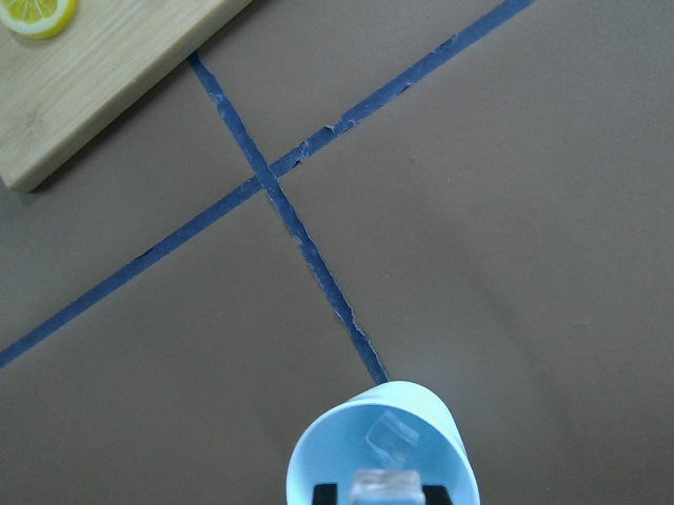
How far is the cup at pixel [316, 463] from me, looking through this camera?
21.4 cm

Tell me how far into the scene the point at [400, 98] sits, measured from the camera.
28.0 cm

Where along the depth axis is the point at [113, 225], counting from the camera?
32.4 cm

